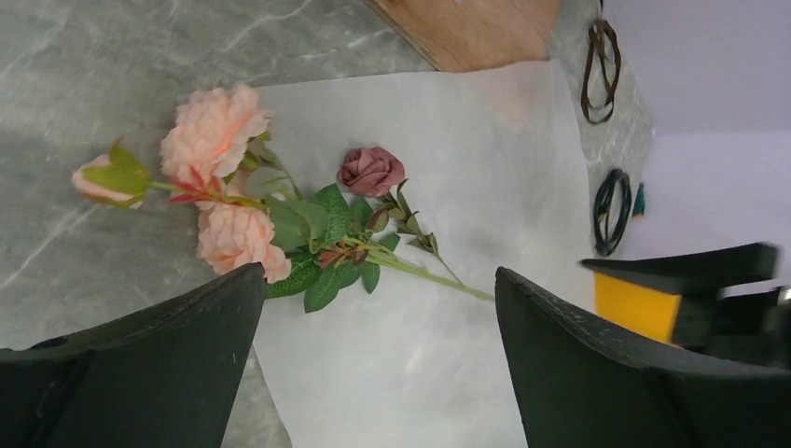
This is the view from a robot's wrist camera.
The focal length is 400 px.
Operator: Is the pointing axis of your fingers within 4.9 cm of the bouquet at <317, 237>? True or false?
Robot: False
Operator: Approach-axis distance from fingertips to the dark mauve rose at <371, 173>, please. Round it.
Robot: Around 15 cm forward.
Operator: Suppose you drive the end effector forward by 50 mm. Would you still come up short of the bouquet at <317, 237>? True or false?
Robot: True
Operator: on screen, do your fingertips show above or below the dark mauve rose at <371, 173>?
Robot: In the shot, the fingertips are below the dark mauve rose at <371, 173>.
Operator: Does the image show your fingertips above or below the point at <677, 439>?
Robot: The fingertips appear above the point at <677, 439> in the image.
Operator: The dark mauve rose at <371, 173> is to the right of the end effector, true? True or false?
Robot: False
